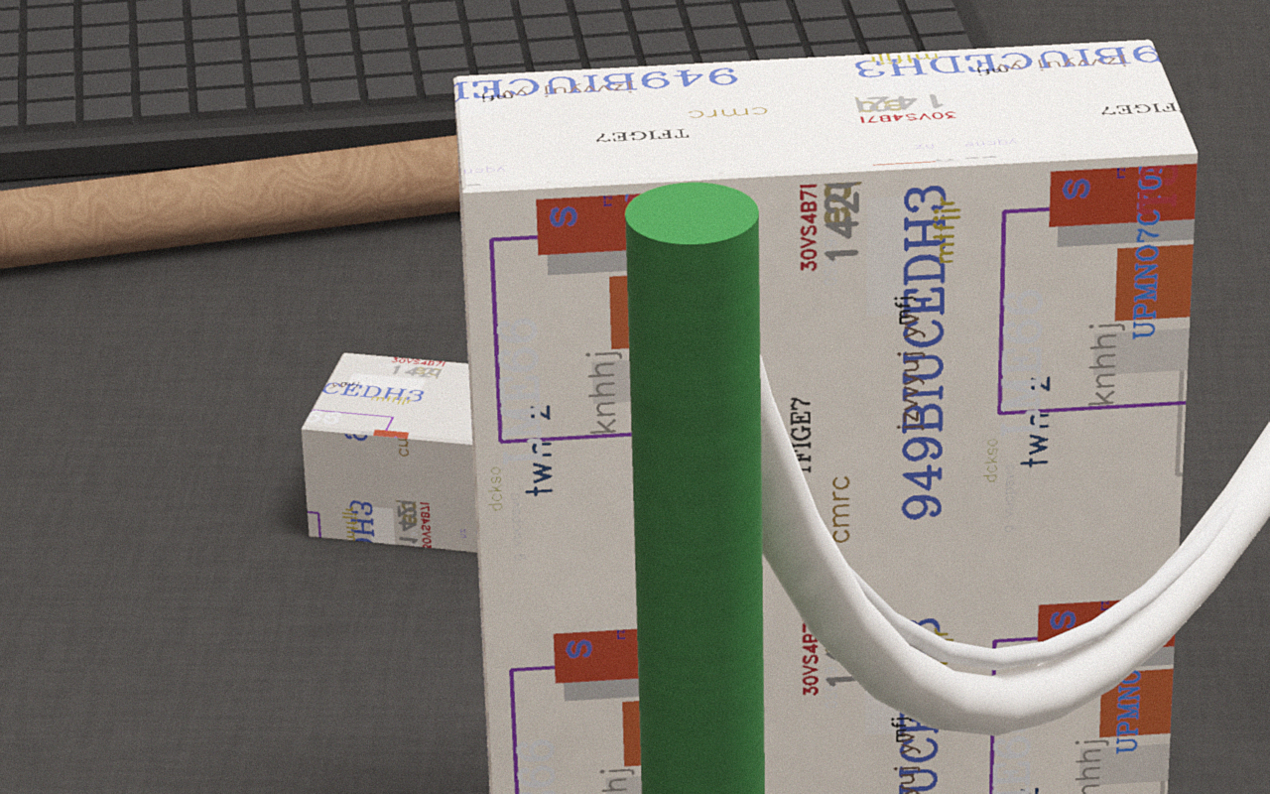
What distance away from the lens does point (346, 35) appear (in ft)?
4.818

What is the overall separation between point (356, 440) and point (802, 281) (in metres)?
0.284

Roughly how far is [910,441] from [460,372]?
0.930 feet

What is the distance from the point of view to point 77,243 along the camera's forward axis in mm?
1352

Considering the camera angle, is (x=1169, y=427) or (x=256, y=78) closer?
(x=1169, y=427)

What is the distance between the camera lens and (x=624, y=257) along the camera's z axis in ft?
3.064

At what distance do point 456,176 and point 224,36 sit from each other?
14.0cm

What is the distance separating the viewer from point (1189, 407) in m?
1.269

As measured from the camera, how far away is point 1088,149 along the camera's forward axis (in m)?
0.932

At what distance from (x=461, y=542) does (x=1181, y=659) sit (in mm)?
206

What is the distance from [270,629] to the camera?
3.858ft

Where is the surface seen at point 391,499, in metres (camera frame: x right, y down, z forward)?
(-0.069, 0.029, 1.204)

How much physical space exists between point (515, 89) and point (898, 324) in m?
0.102

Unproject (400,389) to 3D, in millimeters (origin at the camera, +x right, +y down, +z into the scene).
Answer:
(-67, -2, 1215)

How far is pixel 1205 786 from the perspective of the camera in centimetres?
110.1

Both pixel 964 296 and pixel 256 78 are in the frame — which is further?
pixel 256 78

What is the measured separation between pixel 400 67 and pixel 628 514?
0.503 metres

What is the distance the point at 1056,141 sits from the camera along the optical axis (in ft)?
3.071

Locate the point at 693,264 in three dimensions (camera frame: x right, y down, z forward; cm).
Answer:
(0.8, -1.8, 57.4)

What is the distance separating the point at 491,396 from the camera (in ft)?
3.114
